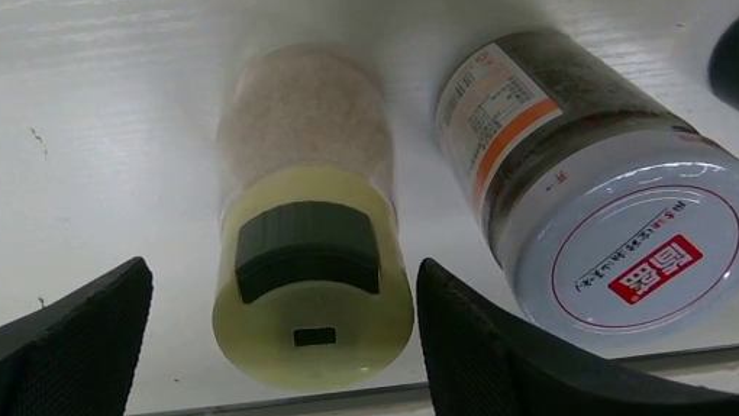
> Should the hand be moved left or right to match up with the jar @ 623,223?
Right, judging by the image.
